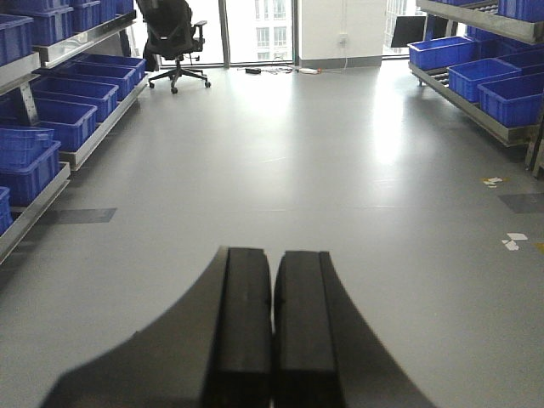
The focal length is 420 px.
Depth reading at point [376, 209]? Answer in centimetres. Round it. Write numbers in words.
One hundred ninety-nine centimetres.
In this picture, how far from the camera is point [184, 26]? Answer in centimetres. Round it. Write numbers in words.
Three hundred eighty-eight centimetres.
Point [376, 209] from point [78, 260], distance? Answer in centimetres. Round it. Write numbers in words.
One hundred thirty-three centimetres.
